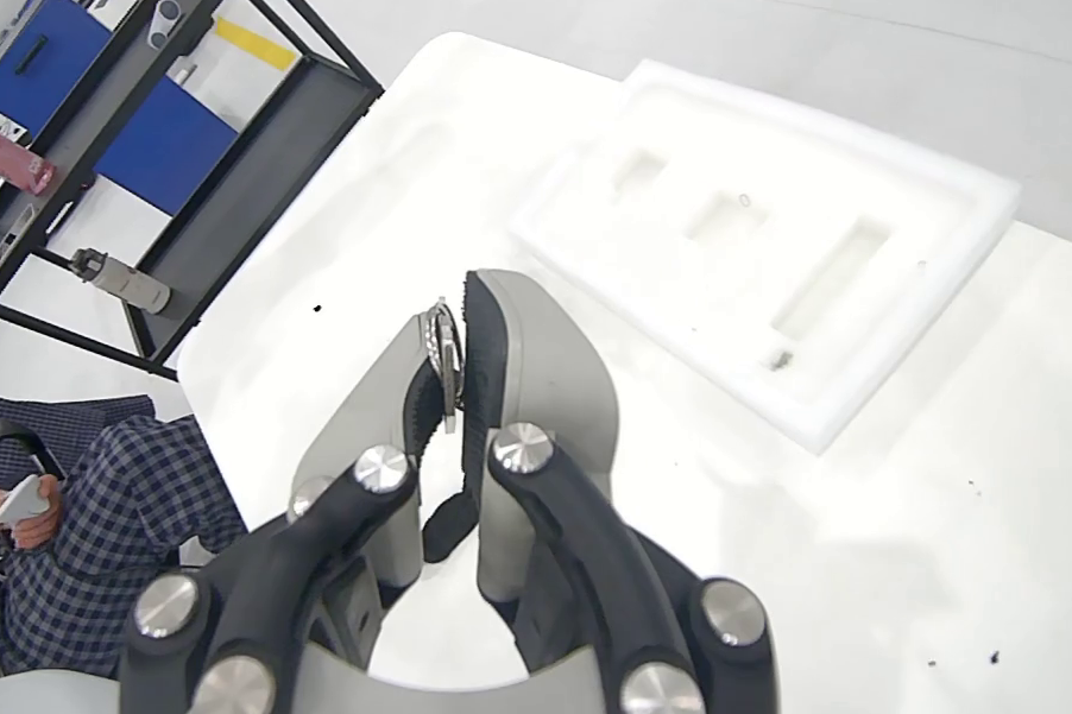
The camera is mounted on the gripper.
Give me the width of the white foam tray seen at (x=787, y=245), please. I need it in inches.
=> My estimate is 8.3 inches.
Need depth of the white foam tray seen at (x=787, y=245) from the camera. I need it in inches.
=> About 15.5 inches from the camera.
